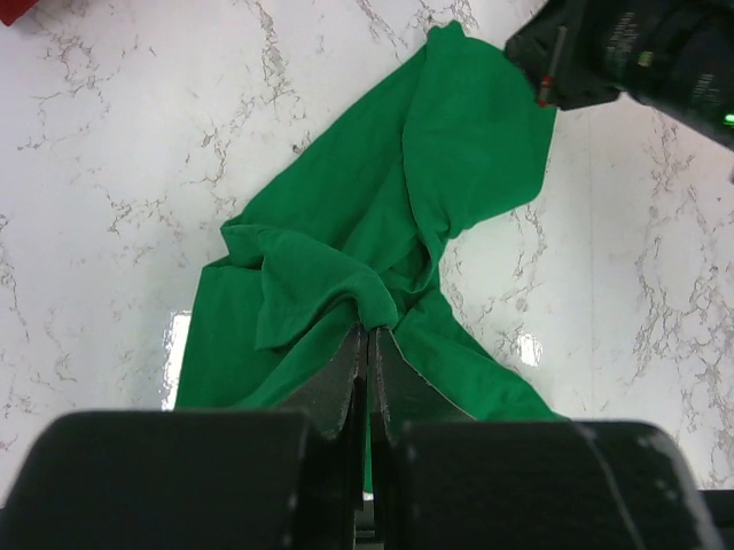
Depth estimate for the spot at [44, 155], please. (Unit: cm) Reply in plain English. -> I'd say 33 cm.
Estimate how far from the lens the spot at [455, 375] is. (Unit: cm) Reply in plain English. -> It's 35 cm away.
Camera-to-spot at [145, 281] range, in cm? Reply in plain English. -> It's about 33 cm away.
Find the distance between the spot at [342, 220] and the camera. (Unit: cm) Reply in plain English. -> The camera is 36 cm from the spot at [342, 220].
What is the true 3D distance from the spot at [342, 220] to the spot at [455, 375], in cm? Reply in plain English. -> Around 15 cm.
